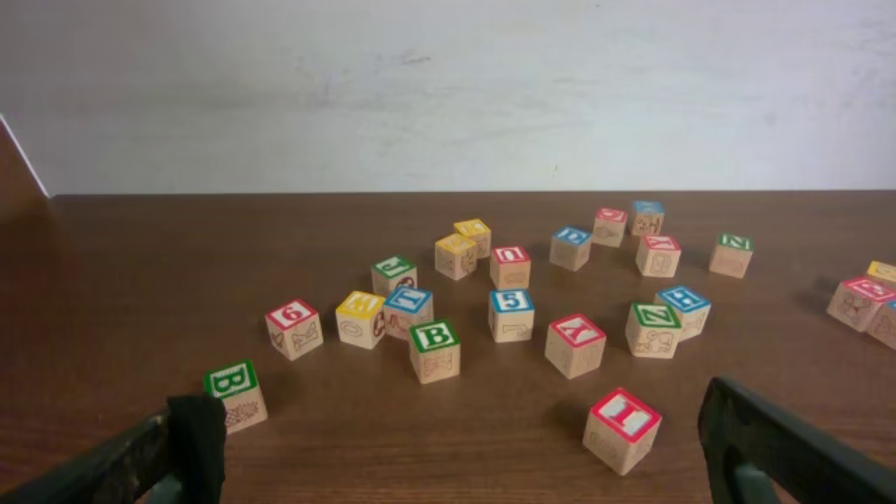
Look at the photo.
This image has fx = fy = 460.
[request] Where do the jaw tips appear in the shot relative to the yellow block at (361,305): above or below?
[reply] below
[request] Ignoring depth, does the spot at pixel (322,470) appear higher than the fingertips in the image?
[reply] no
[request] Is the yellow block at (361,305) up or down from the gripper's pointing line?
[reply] down
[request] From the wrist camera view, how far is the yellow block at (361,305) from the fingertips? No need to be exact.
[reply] ~270 millimeters
